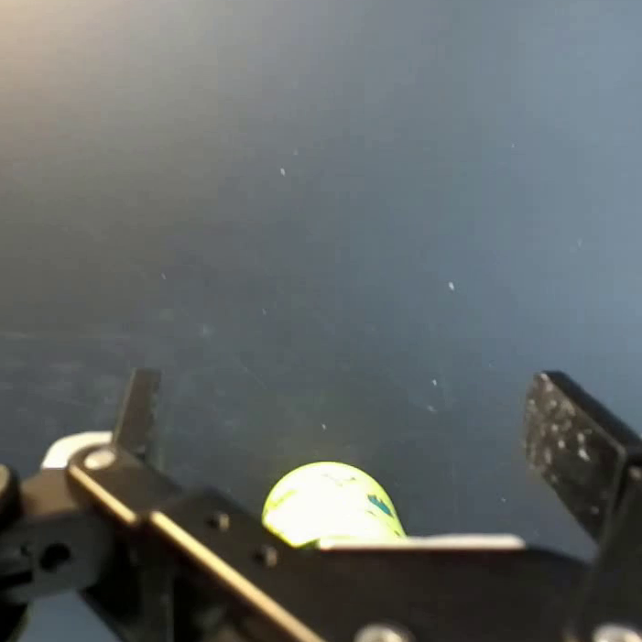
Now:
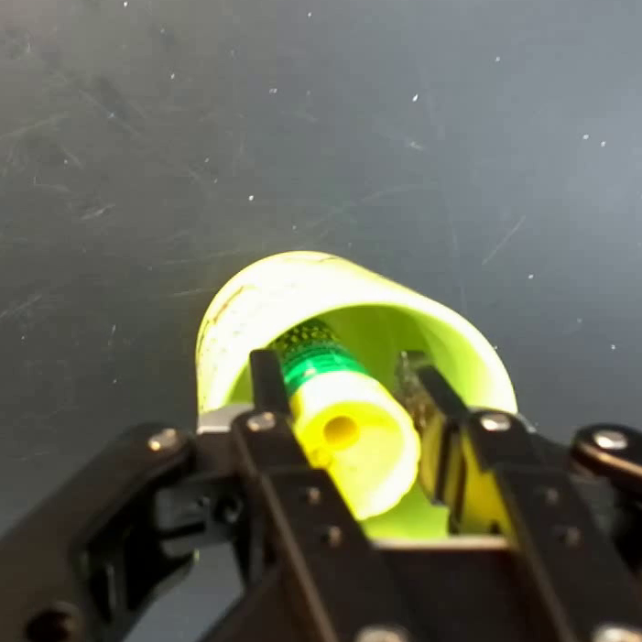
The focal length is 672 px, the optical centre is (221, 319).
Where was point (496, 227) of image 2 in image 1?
[487, 471]
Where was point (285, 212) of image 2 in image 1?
[349, 443]
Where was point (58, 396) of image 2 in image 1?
hidden
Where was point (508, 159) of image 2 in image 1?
[498, 431]
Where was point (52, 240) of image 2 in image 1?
[206, 439]
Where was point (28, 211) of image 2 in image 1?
[195, 421]
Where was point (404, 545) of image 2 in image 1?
on the gripper
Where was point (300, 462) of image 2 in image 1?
on the gripper
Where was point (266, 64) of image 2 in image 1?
[347, 357]
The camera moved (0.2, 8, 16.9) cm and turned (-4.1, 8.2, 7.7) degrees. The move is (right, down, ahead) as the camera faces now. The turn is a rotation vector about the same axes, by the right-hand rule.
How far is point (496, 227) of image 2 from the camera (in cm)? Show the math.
Match in image 1: (487, 471)
Lens distortion: small
With the camera's turn undone = (487, 471) rotated by (4.1, -8.2, -7.7) degrees = (392, 387)
Shift in y = 387 - 227 = 160 px
Pixels from centre = 387 - 319 = 68 px
Depth = (focal length · move down - pixels from centre · move ahead) / shift = (672 · 8 - 68 · 16.9) / 160 = (5376 - 1149.2) / 160 = 4226.8 / 160 = 26.4 cm
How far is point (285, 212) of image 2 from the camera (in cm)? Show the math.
Match in image 1: (349, 443)
Lens distortion: small
With the camera's turn undone = (349, 443) rotated by (4.1, -8.2, -7.7) degrees = (263, 381)
Shift in y = 381 - 212 = 169 px
Pixels from centre = 381 - 319 = 62 px
Depth = (focal length · move down - pixels from centre · move ahead) / shift = (672 · 8 - 62 · 16.9) / 169 = (5376 - 1047.8) / 169 = 4328.2 / 169 = 25.6 cm
